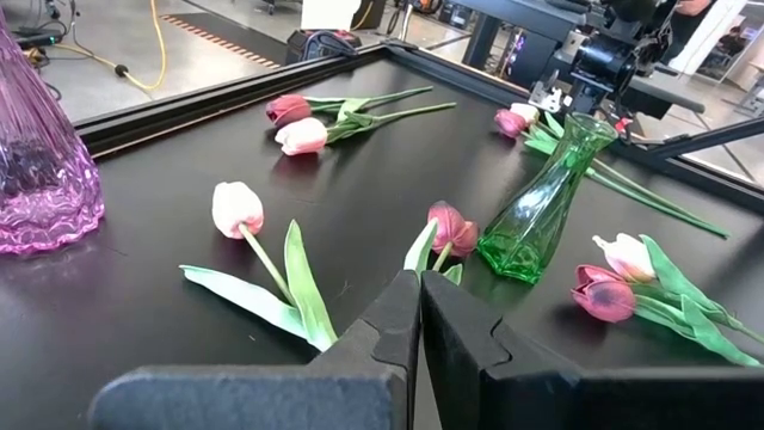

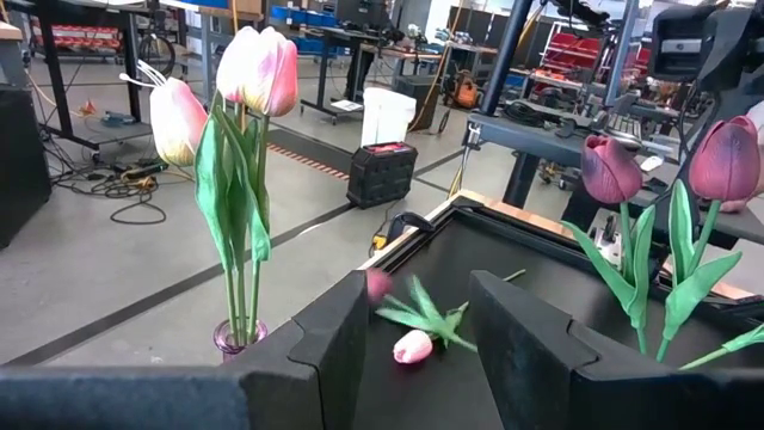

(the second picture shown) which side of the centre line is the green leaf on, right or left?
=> right
